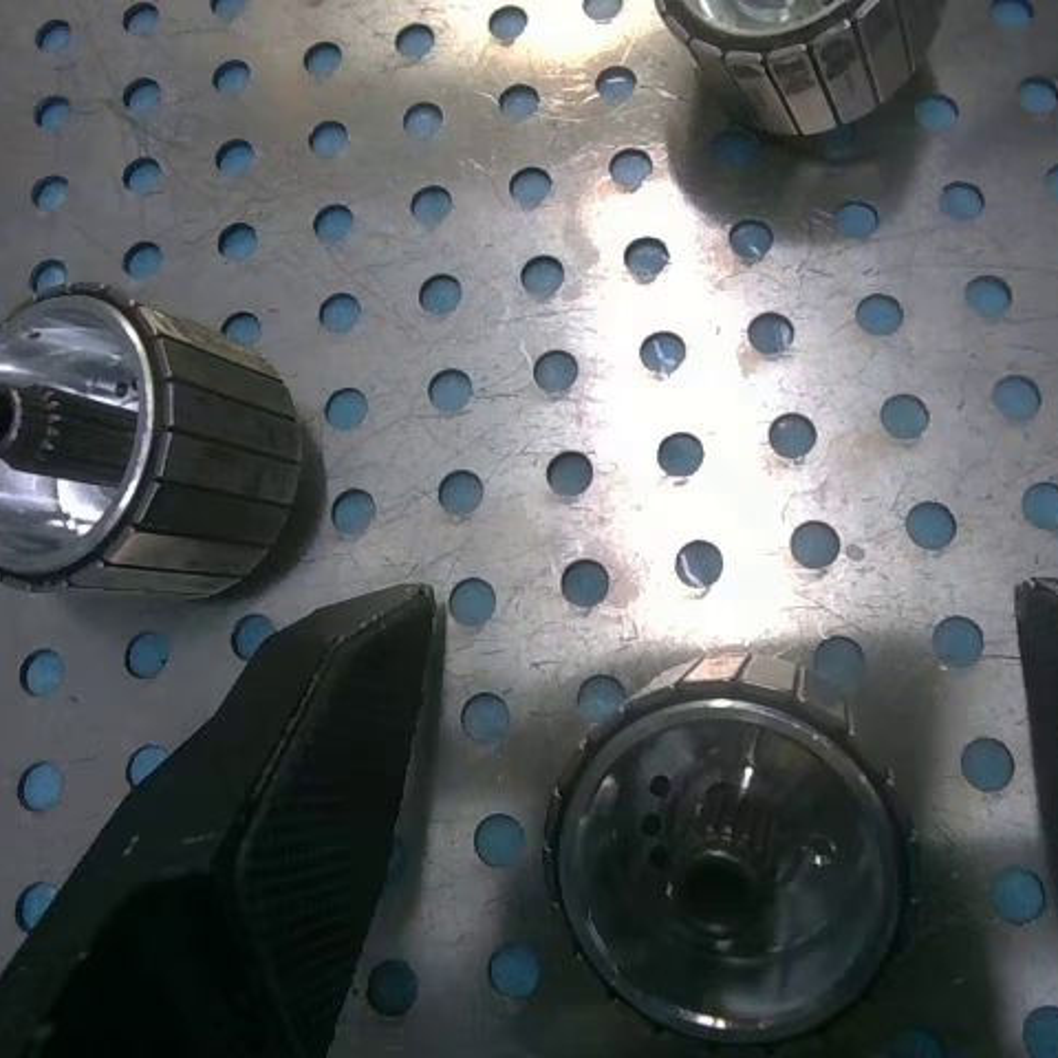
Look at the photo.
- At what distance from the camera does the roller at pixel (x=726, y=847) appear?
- 8.2 centimetres
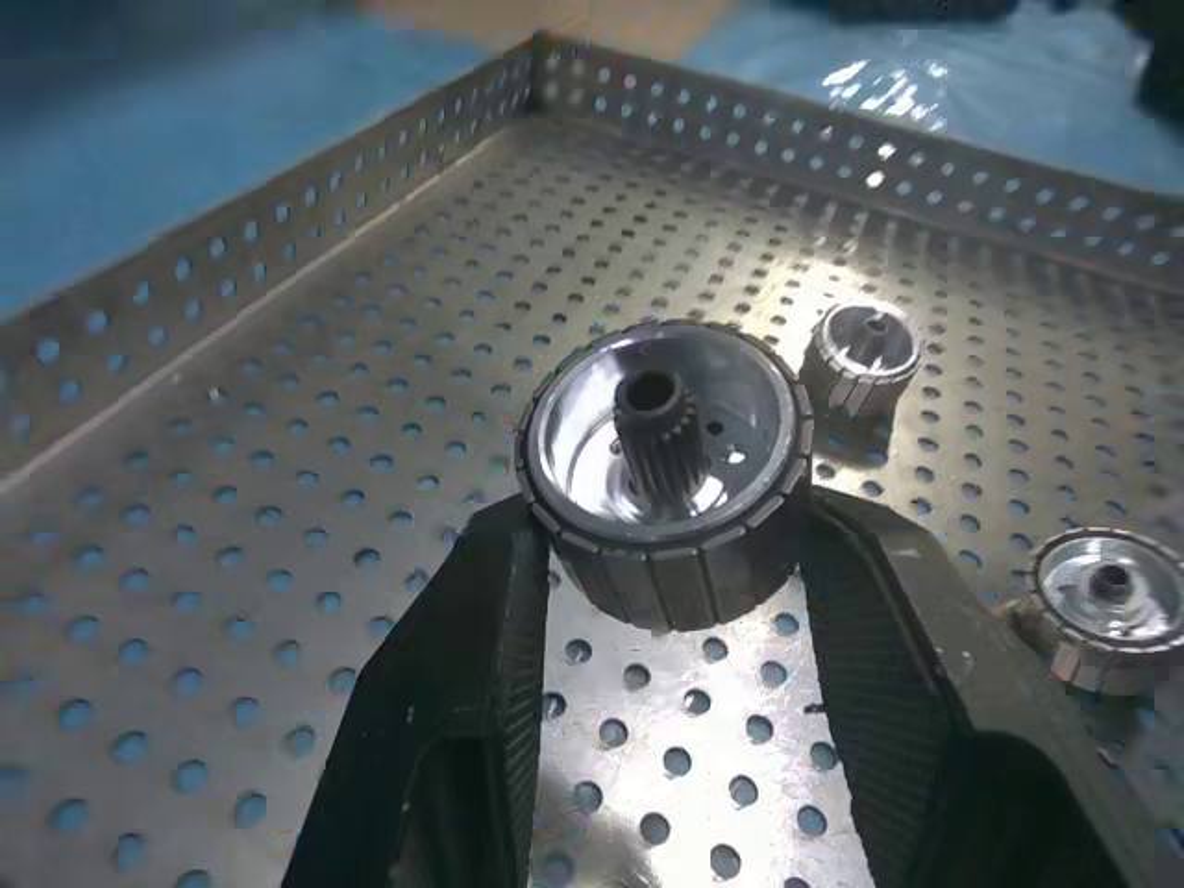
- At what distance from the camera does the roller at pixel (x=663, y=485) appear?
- 9.4 centimetres
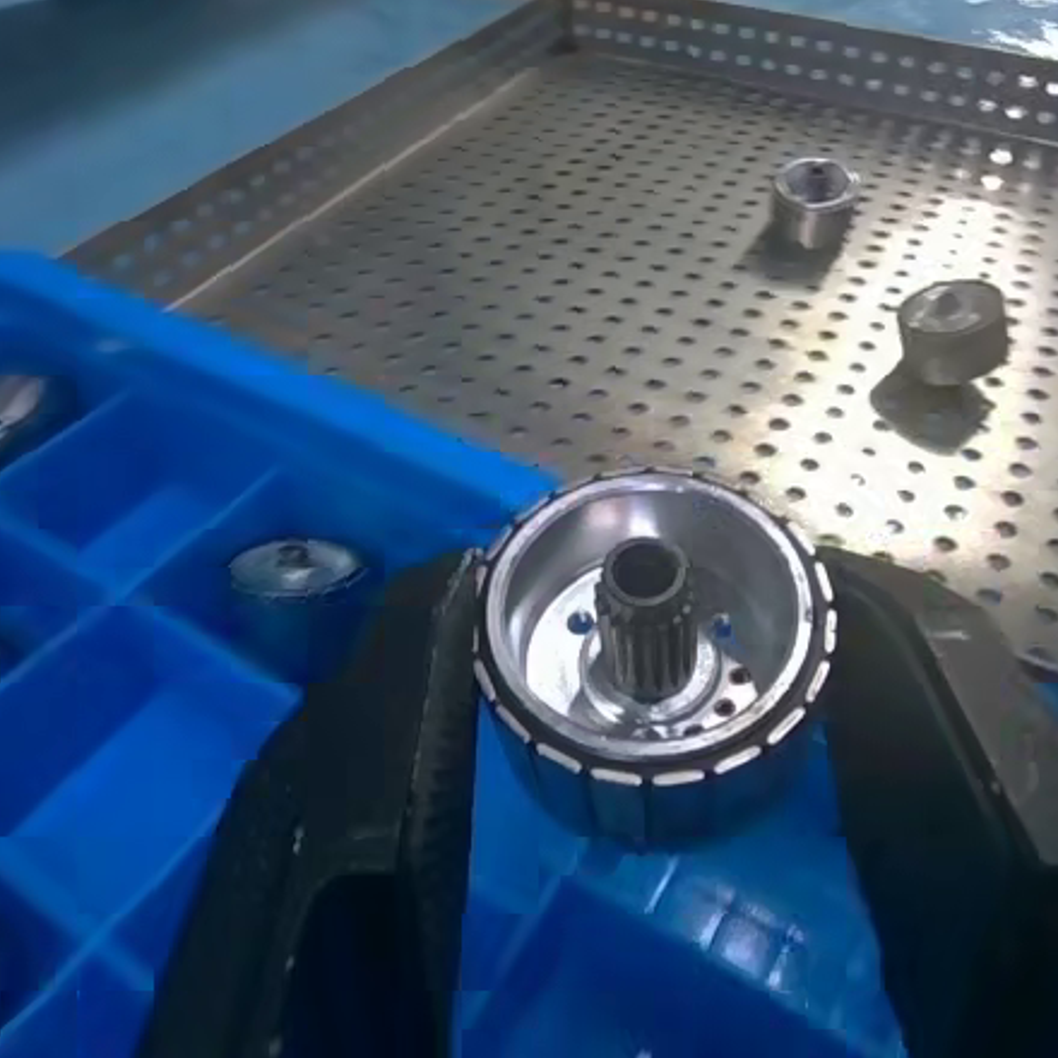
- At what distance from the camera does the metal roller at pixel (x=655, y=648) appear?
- 9.0 centimetres
